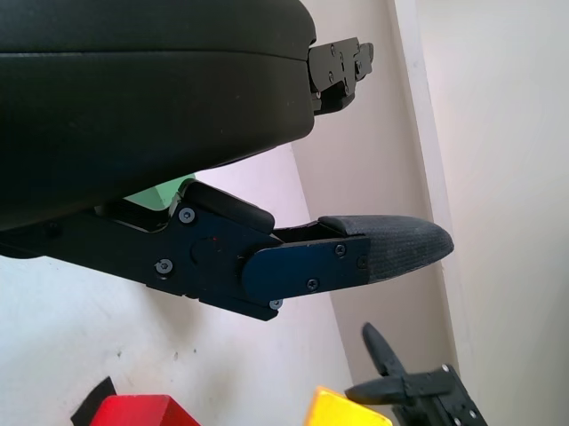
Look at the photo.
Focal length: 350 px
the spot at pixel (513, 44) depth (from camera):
51.6 centimetres.
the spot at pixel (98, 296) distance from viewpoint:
21.3 centimetres.
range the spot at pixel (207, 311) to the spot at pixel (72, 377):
13.6 centimetres.
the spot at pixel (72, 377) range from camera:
18.6 centimetres.
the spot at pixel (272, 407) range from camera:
39.2 centimetres.
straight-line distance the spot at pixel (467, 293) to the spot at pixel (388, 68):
41.8 centimetres.
